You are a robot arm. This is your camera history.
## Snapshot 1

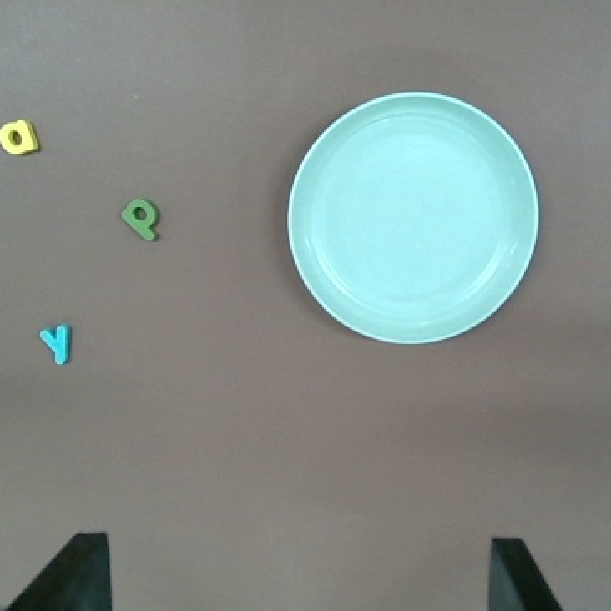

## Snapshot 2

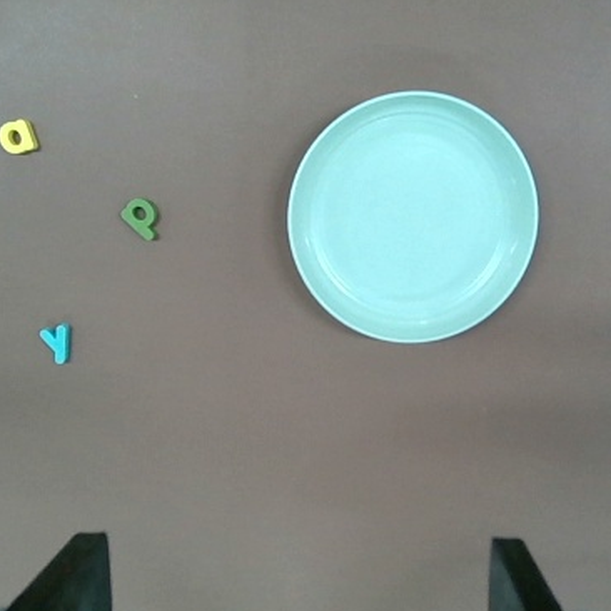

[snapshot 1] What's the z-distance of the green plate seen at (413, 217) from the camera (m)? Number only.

0.531

